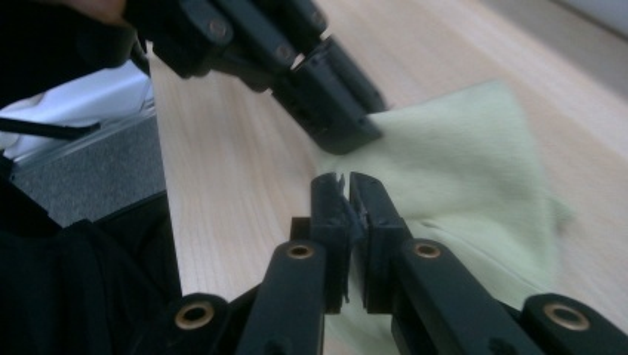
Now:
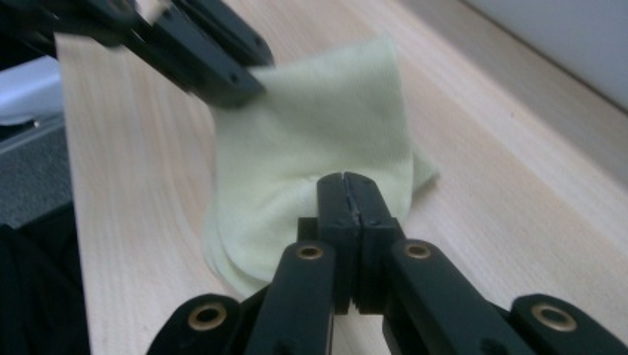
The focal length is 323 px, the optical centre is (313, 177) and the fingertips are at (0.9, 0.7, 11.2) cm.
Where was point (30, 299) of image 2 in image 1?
[111, 294]
